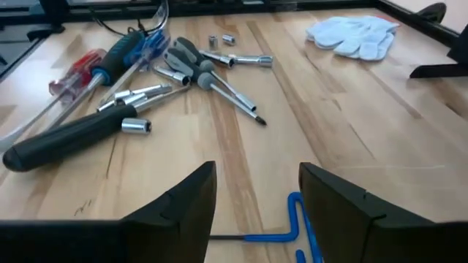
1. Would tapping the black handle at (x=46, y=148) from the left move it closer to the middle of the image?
Yes.
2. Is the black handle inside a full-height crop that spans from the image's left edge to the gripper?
Yes.
